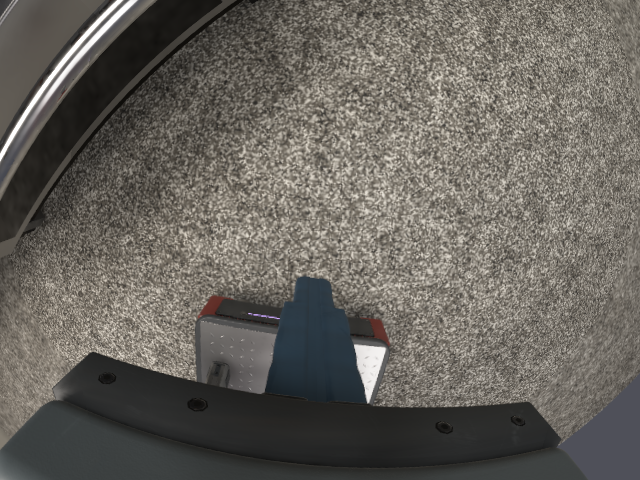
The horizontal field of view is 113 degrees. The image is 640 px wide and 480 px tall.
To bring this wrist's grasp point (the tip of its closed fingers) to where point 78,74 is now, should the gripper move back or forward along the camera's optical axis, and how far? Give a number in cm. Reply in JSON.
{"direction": "forward", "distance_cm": 9.3}

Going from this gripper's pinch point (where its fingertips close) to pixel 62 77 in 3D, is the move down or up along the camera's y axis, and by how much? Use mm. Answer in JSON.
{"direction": "up", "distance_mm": 242}

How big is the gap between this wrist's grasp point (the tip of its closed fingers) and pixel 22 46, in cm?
54.3

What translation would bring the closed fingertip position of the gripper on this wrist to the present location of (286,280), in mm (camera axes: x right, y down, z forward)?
(-96, 88, 766)

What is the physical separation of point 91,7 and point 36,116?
0.653ft

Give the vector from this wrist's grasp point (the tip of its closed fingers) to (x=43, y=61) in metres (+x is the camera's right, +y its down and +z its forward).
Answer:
(-0.448, -0.328, 0.128)

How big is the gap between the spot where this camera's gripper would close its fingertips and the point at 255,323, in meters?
0.647

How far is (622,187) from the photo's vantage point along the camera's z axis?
895mm

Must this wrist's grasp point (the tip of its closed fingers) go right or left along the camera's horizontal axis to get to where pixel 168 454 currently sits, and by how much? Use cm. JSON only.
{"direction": "left", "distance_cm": 2.2}

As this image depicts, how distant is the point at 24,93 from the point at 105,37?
0.258m

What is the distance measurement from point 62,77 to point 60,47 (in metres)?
0.157

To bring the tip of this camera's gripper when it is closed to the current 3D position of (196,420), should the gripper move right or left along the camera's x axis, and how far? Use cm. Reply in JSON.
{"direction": "left", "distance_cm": 2.1}

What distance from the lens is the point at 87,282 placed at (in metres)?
0.973

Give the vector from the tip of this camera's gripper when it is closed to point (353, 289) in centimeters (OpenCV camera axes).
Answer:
(10.8, 11.7, 77.6)

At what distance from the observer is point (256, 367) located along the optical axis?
2.738 feet

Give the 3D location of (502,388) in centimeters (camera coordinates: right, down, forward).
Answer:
(77.0, 62.6, 111.5)

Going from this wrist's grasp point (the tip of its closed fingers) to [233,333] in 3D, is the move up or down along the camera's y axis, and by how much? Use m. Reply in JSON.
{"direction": "down", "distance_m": 0.211}

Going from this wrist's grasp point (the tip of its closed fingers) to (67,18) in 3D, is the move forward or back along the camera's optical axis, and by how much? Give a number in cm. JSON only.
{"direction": "forward", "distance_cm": 9.6}

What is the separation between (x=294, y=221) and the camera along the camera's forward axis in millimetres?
924

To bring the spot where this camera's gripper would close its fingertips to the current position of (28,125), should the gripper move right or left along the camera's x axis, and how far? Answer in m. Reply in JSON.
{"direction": "left", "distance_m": 0.395}
